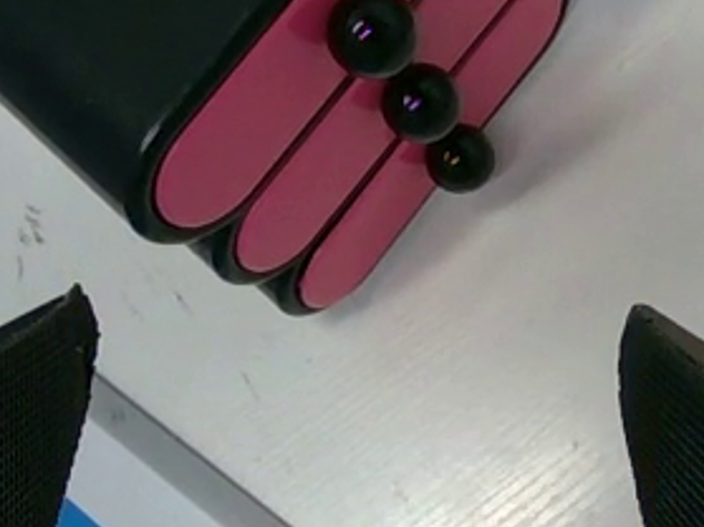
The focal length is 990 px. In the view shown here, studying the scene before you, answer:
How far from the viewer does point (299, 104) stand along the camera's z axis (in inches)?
13.18

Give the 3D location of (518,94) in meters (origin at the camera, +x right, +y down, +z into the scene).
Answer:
(0.078, -0.080, 0.459)

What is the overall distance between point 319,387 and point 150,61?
0.646 ft

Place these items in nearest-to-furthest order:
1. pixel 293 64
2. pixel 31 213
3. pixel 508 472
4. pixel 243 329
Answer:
1. pixel 293 64
2. pixel 508 472
3. pixel 243 329
4. pixel 31 213

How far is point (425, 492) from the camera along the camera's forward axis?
0.427 metres

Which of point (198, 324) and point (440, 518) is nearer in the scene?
point (440, 518)

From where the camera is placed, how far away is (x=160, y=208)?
1.034 feet

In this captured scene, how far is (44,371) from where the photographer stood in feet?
0.433

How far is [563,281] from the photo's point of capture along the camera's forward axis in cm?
42.9

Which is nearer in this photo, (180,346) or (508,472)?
(508,472)

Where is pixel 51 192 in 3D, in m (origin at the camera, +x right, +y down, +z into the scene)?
(-0.160, -0.038, 0.532)

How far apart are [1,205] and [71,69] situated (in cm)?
25.0

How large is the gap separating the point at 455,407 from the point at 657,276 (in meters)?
0.103

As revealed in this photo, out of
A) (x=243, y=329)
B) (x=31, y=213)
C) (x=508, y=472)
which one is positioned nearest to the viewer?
(x=508, y=472)

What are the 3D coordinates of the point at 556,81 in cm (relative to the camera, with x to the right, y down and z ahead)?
(9.5, -8.5, 45.4)

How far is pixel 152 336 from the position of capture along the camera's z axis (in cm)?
49.0

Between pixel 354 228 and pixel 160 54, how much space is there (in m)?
0.136

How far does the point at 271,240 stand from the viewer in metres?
0.376

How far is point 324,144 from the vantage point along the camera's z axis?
1.189ft

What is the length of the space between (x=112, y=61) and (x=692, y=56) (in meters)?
0.262

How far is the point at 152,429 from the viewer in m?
0.467

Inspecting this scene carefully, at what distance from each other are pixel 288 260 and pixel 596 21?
7.45 inches

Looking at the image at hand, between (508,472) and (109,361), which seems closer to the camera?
(508,472)
